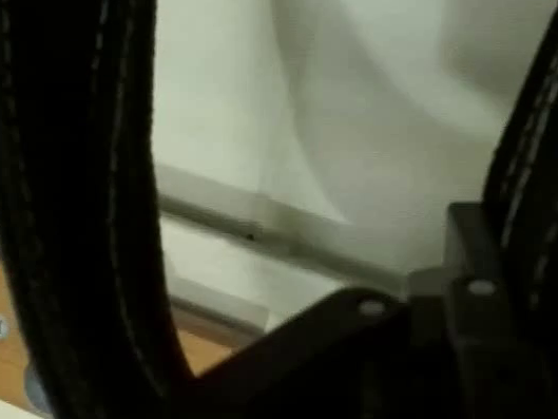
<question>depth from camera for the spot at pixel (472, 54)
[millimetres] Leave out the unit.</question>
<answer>242</answer>
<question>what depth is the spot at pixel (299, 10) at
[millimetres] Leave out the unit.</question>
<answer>261</answer>
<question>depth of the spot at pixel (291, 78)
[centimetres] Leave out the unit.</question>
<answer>26.2</answer>
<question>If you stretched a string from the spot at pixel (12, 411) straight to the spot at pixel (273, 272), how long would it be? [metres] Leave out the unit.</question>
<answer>0.103</answer>
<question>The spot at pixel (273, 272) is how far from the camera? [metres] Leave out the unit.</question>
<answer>0.243</answer>
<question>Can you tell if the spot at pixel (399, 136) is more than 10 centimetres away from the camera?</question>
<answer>yes</answer>
